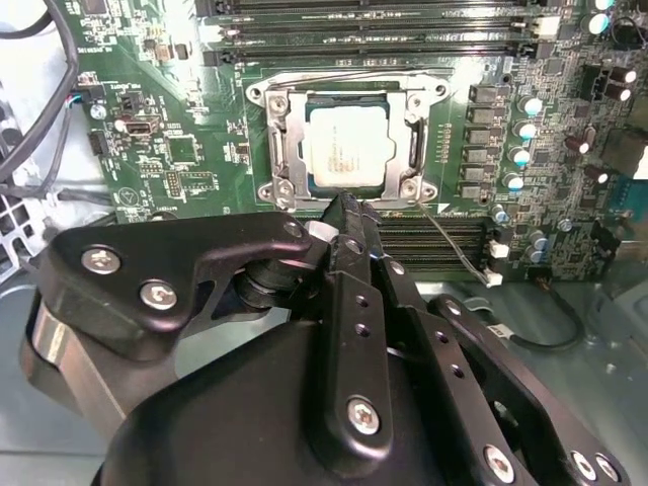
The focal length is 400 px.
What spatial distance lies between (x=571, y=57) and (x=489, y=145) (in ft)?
0.174

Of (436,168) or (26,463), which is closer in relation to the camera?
(26,463)

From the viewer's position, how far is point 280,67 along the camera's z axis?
0.651 ft

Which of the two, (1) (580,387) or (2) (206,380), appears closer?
(2) (206,380)

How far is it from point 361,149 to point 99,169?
0.163m

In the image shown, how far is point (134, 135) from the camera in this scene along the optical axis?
22.0 cm

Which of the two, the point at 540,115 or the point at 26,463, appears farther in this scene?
the point at 540,115

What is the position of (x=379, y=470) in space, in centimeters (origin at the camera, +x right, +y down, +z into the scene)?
(0.9, 3.6, 6.2)

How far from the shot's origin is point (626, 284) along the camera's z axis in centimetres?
21.9

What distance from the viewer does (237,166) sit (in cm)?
22.8

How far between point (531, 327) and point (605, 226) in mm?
72

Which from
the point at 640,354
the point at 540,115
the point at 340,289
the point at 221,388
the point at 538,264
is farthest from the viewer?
the point at 538,264

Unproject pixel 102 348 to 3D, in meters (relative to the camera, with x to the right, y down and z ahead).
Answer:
(-0.037, 0.018, 0.067)

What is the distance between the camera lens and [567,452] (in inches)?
3.07

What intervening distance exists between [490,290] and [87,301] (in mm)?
240

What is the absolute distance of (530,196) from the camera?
0.747 ft

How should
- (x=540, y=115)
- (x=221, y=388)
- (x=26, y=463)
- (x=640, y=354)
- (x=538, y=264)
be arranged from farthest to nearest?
1. (x=538, y=264)
2. (x=540, y=115)
3. (x=640, y=354)
4. (x=26, y=463)
5. (x=221, y=388)

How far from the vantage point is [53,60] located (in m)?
0.215

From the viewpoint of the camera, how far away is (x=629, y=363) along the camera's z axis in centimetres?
18.8

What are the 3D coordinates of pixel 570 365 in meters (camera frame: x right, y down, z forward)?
(0.126, 0.063, 0.201)

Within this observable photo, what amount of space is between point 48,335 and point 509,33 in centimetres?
20.9

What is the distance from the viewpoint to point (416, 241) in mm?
245

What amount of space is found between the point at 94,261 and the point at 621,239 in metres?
0.246
